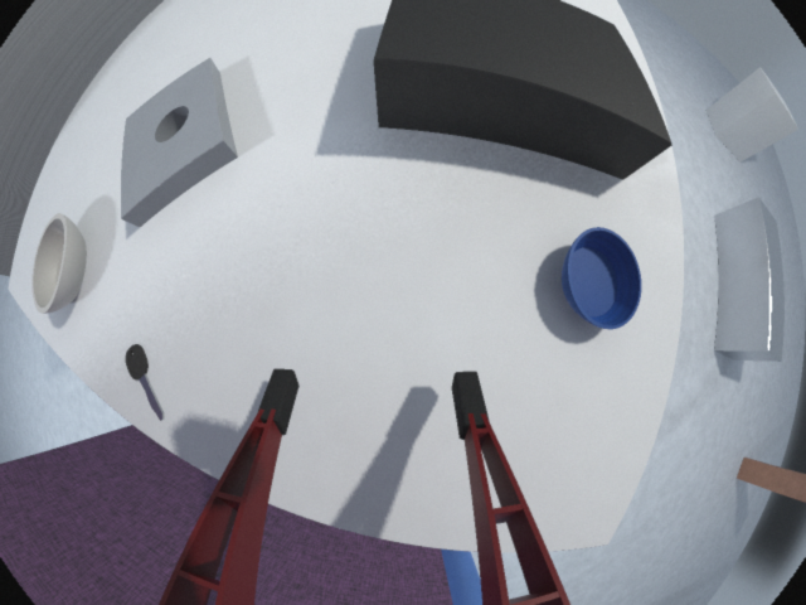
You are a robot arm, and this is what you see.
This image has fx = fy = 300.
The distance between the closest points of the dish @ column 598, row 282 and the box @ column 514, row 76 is 5 cm.
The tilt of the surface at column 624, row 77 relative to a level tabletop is 0°.
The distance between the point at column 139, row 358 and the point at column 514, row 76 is 27 cm.
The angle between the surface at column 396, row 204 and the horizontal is 0°.
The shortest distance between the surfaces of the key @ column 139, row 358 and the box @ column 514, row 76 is 21 cm.
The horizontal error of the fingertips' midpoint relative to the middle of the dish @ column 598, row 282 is 13 cm.
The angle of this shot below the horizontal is 84°.
